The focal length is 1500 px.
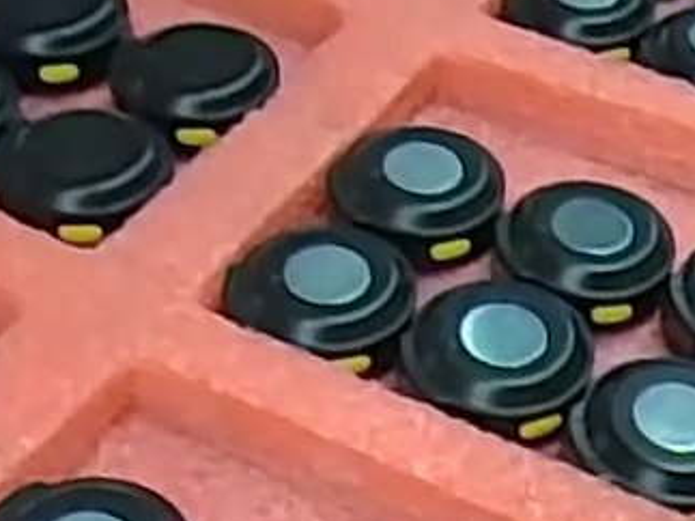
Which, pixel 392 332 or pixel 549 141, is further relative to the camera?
pixel 549 141

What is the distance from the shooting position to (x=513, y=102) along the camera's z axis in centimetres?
29.0

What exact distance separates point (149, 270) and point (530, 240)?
0.064 meters

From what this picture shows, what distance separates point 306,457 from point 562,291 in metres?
0.053

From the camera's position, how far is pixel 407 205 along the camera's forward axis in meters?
0.258

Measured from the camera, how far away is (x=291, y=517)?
0.737ft

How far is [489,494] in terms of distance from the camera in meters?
0.215

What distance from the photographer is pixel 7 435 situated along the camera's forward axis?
222mm

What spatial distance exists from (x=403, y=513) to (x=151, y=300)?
54mm

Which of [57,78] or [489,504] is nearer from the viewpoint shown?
[489,504]

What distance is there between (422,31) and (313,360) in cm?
8.8

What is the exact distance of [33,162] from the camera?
26.4 centimetres

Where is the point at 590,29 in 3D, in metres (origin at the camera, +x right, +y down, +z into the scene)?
(0.048, -0.046, 0.299)

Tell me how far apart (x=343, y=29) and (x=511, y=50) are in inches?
1.30

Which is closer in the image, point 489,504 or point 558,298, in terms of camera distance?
point 489,504

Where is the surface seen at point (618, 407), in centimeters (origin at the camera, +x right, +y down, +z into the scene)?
(4.2, 2.3, 22.7)

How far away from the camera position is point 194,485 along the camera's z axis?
9.01 inches

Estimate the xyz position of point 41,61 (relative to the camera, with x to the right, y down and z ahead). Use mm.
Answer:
(-57, -37, 290)

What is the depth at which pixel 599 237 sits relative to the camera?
0.834 ft

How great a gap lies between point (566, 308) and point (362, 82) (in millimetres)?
66

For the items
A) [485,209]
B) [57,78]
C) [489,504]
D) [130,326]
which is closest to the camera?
[489,504]

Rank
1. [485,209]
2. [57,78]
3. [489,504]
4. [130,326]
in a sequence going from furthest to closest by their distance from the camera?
1. [57,78]
2. [485,209]
3. [130,326]
4. [489,504]

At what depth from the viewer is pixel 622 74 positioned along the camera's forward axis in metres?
0.286
